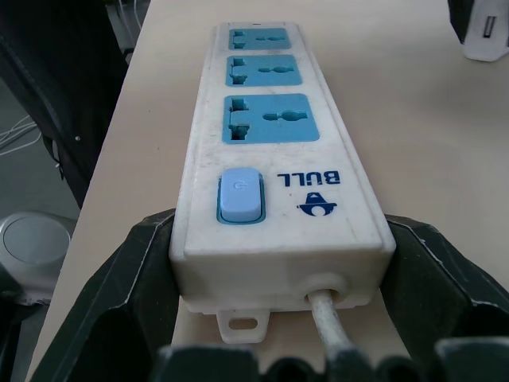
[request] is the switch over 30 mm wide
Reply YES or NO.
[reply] NO
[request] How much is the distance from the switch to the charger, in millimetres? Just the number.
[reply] 209
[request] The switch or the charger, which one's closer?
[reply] switch
